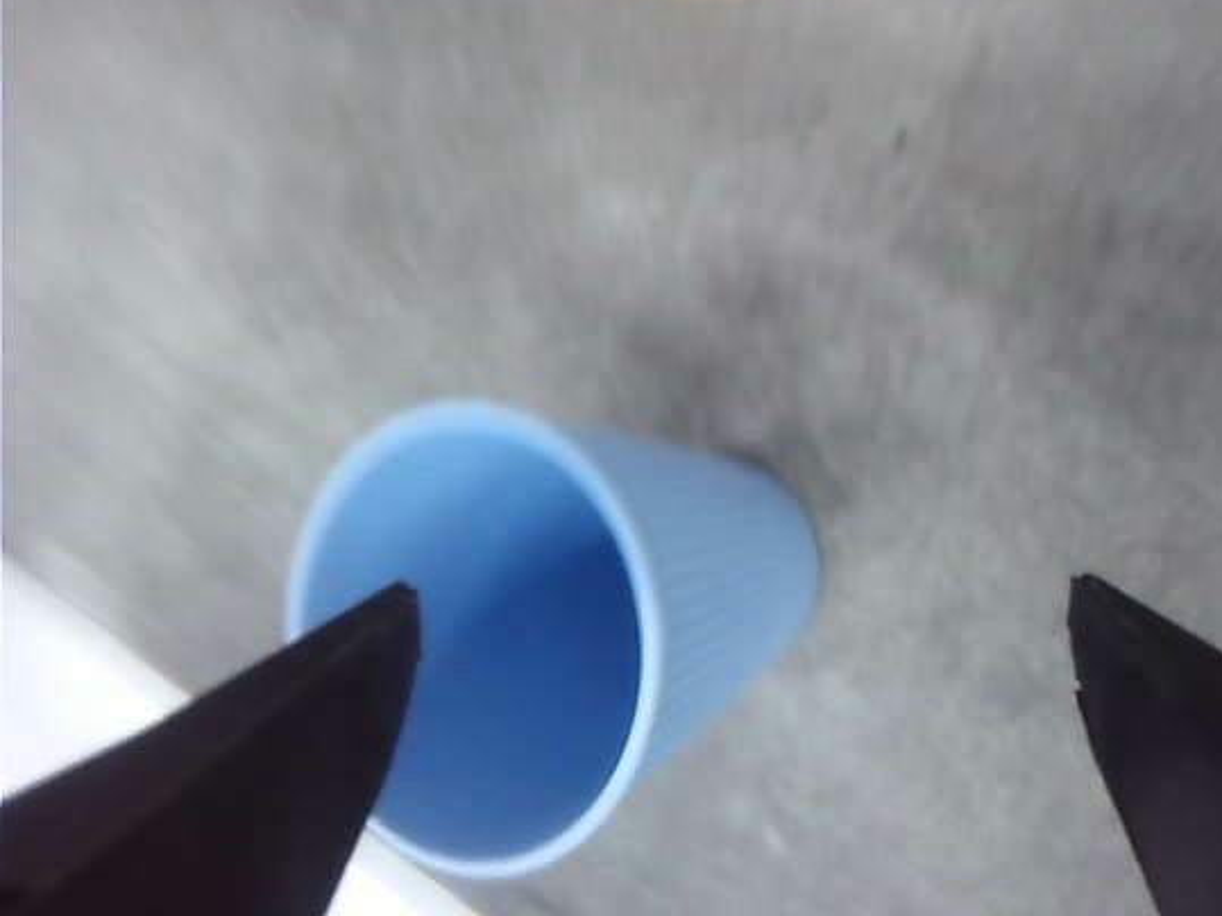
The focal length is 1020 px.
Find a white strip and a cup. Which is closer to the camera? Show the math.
White strip: at (69, 726), depth ~ 39.5 cm
Cup: at (547, 624), depth ~ 25.8 cm
Compare the depths: 25.8 < 39.5
Closer: cup
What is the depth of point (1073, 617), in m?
0.125
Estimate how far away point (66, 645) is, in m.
0.399
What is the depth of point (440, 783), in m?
0.199
